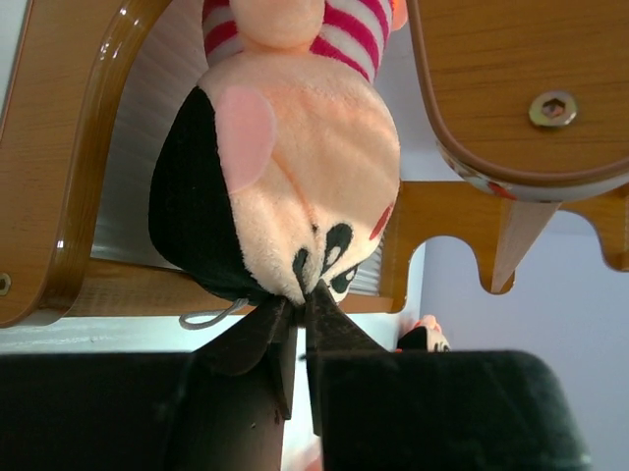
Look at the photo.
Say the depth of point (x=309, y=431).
The camera is 0.060 m from point (x=309, y=431).
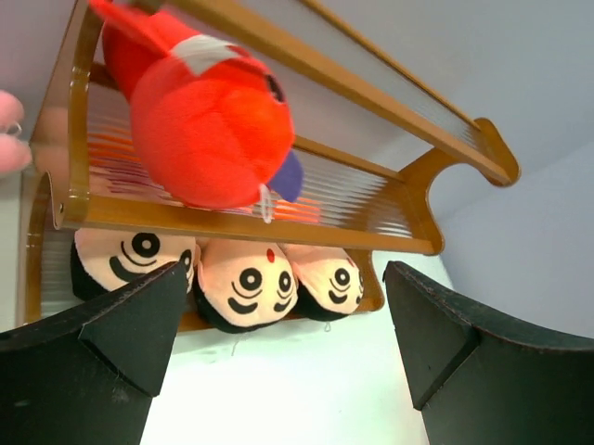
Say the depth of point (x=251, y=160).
The camera is 0.232 m from point (x=251, y=160).
